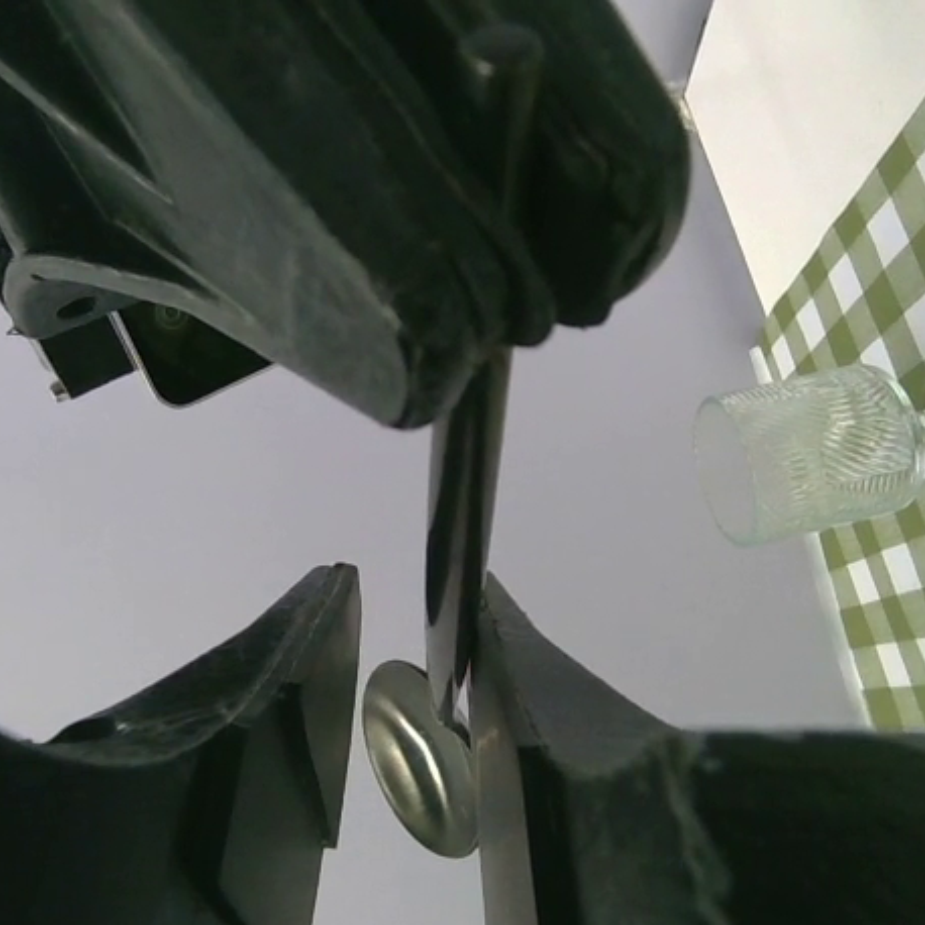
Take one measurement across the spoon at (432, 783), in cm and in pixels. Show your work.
True size ~ 4.8 cm
Endpoints: (375, 670), (468, 854)
Size in the image = sqrt((468 - 375)**2 + (854 - 670)**2) = 206 px
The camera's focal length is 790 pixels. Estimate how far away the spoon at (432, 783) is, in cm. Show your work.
Distance from the camera = focal length * true size / size in the image = 790 * 4.8 / 206 = 18.4 cm
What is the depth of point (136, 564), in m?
0.556
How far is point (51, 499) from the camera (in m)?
0.573
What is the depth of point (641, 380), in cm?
56.6
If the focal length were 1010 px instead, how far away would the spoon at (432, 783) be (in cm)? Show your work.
Distance from the camera = focal length * true size / size in the image = 1010 * 4.8 / 206 = 23.5 cm
